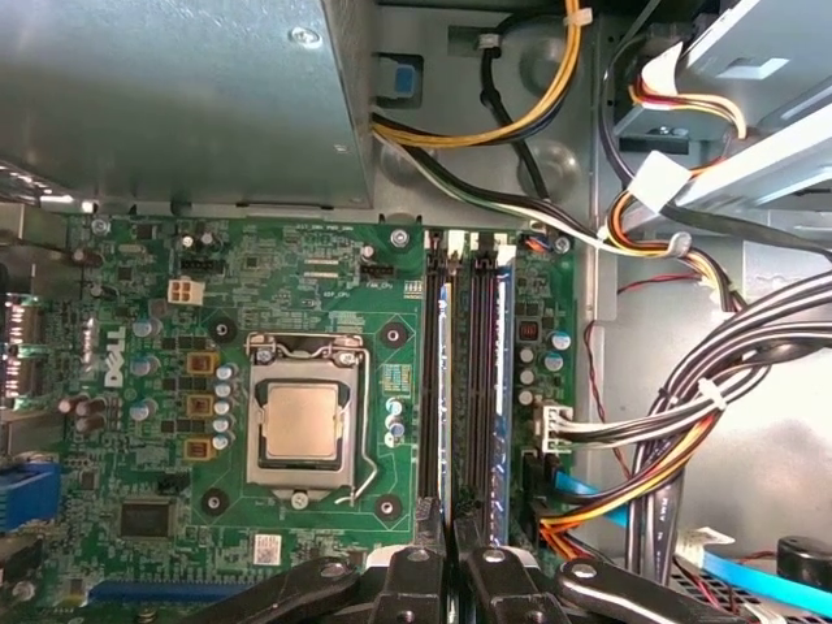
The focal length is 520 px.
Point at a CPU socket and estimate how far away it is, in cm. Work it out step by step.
Pixel: (307, 406)
Opposite edges: (307, 334), (307, 493)
Span in the image = 493 - 334 = 159 px
Actual span: about 6.8 cm
Depth = focal length * actual span / span in the image = 520 * 6.8 / 159 = 22.2 cm
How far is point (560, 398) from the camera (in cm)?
23.0
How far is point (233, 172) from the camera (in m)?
0.193
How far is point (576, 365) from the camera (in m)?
0.240
